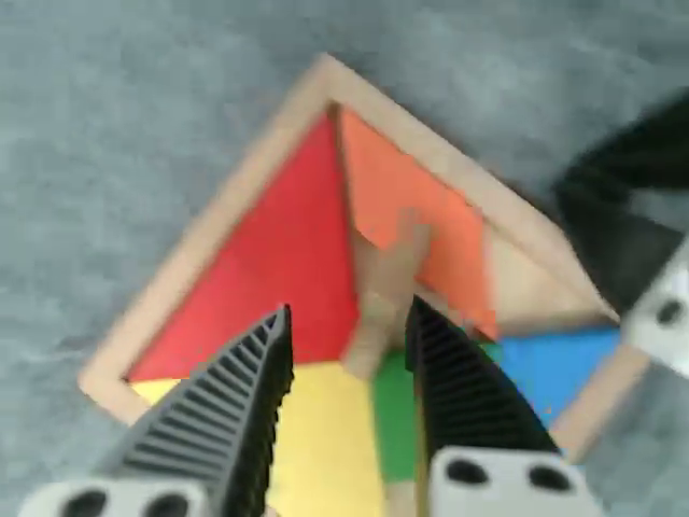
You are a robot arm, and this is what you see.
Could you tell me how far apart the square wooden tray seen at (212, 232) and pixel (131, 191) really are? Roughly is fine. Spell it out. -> thirty-one millimetres
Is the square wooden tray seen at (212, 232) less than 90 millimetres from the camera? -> no
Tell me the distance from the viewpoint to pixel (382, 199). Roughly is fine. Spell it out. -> one hundred forty-two millimetres
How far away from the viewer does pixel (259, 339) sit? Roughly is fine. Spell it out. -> one hundred twelve millimetres
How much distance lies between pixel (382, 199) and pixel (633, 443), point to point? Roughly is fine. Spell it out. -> one hundred one millimetres
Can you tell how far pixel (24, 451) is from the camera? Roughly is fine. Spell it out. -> one hundred fifty-four millimetres
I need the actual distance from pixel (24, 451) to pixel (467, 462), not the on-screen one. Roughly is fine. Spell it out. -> one hundred forty-eight millimetres
